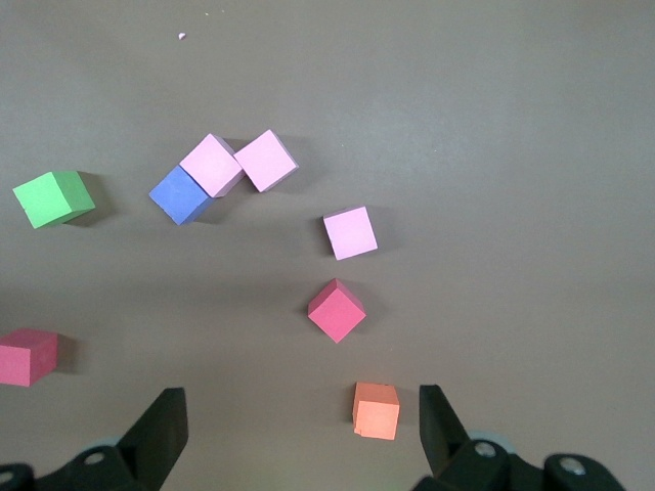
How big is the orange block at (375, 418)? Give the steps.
Actual span ~ 7.9 cm
Edge pixels: (373, 438), (379, 384)
Apparent span = sqrt((379 - 373)**2 + (438 - 384)**2) = 54 px
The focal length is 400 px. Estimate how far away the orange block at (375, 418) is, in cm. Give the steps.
Distance = focal length * actual span / apparent span = 400 * 7.9 / 54 = 58.5 cm
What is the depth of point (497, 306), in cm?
62.2
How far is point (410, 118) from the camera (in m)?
0.571
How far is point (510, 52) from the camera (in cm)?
55.5
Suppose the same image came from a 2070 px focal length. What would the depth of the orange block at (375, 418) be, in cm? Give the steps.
Distance = focal length * actual span / apparent span = 2070 * 7.9 / 54 = 302.8 cm
